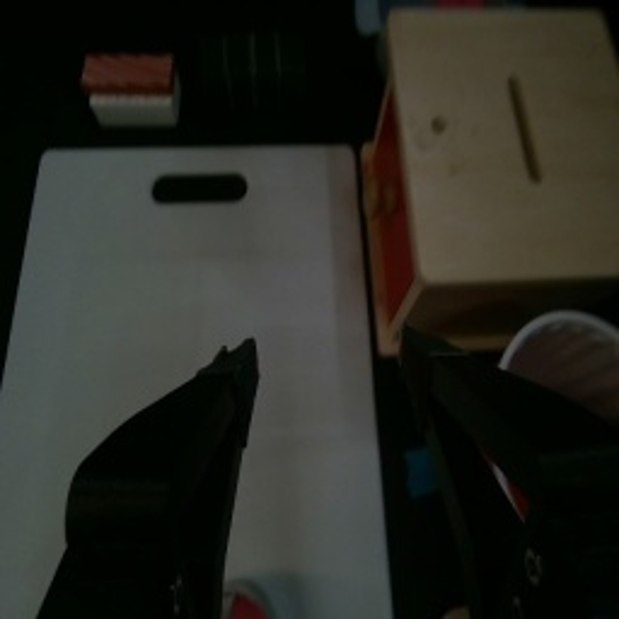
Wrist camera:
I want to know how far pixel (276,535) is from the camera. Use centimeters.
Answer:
Close to 22.8 centimeters.
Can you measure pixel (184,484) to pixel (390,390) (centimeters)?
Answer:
My estimate is 19.1 centimeters.
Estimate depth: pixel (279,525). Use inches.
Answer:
Estimated at 9.0 inches.
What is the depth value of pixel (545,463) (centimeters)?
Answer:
Estimated at 7.0 centimeters.
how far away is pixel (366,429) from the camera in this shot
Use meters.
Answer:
Roughly 0.244 meters.
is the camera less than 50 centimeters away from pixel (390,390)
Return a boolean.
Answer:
True
